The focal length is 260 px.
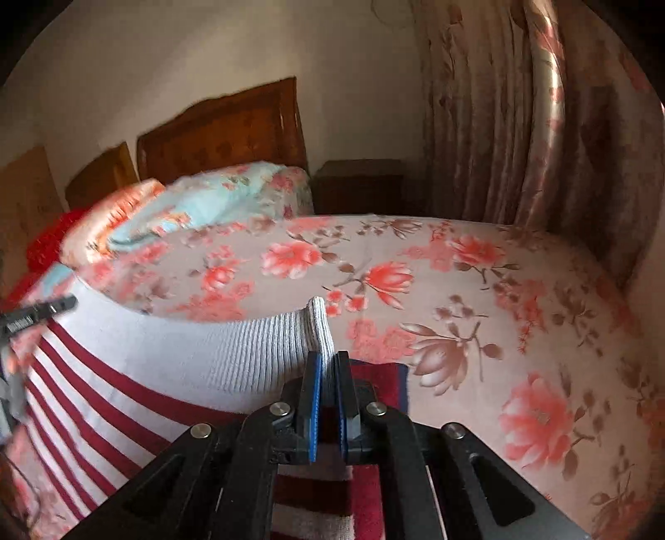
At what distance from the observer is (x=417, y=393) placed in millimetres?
164

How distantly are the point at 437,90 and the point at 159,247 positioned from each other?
3.849ft

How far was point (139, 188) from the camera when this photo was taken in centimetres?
107.9

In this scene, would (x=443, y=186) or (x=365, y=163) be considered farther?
(x=365, y=163)

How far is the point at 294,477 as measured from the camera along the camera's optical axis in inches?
4.08

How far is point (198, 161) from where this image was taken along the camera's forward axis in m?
1.523

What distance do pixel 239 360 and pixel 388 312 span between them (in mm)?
136

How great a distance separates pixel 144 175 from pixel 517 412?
2568 millimetres

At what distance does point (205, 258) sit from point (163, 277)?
74 mm

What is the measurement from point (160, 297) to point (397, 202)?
127.0cm

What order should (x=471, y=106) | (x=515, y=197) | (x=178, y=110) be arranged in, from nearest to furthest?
(x=515, y=197) < (x=471, y=106) < (x=178, y=110)

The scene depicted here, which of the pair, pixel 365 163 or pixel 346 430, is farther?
pixel 365 163

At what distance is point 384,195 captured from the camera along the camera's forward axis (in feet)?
4.219

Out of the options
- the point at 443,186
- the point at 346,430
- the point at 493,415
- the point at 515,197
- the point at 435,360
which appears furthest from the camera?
the point at 443,186

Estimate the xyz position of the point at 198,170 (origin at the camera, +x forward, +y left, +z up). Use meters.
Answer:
(1.561, 0.951, 0.883)

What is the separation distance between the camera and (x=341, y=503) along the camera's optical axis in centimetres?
9.2

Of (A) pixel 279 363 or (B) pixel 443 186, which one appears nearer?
(A) pixel 279 363

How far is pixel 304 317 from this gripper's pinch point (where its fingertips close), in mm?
35

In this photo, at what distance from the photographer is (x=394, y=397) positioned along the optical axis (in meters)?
0.149

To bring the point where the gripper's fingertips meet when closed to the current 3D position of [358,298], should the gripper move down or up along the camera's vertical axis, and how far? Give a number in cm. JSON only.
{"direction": "up", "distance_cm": 2.8}

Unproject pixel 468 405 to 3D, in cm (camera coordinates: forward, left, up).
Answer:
(14.9, -10.0, -8.2)

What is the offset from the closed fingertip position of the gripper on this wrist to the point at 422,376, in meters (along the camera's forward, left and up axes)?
(0.044, -0.070, -0.028)

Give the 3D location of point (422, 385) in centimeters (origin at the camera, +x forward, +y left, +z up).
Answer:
(16.8, -6.9, -6.9)

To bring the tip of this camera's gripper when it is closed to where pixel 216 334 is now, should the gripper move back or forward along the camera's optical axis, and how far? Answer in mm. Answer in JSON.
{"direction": "forward", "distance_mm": 40}

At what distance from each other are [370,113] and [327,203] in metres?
0.646

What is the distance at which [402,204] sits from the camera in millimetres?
1340

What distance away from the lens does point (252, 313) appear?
0.247 metres
